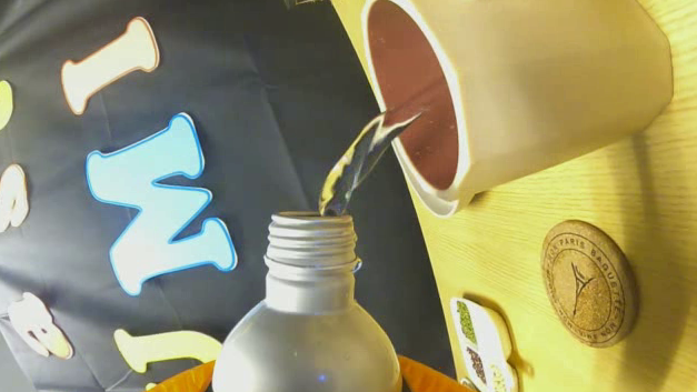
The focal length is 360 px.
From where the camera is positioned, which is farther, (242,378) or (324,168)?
(324,168)

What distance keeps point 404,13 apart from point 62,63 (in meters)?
0.921

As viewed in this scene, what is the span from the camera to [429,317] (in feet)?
2.119

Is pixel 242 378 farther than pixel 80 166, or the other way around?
pixel 80 166

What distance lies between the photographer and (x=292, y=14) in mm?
618

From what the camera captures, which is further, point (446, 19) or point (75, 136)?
point (75, 136)

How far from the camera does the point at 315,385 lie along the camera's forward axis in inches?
3.45

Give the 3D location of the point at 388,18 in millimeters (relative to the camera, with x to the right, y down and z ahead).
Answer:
(15, -69, 109)

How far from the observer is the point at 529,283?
0.258 m

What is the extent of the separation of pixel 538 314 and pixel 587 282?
0.275 ft

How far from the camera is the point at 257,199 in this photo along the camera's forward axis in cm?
62.9

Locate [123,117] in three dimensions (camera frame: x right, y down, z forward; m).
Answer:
(-0.450, -0.193, 0.626)

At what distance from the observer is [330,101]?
62.4 cm

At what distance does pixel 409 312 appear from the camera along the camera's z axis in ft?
2.116

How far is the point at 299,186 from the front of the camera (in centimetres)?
62.9

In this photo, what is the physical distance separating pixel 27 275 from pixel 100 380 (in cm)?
37.0

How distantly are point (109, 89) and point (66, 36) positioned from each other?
275 mm
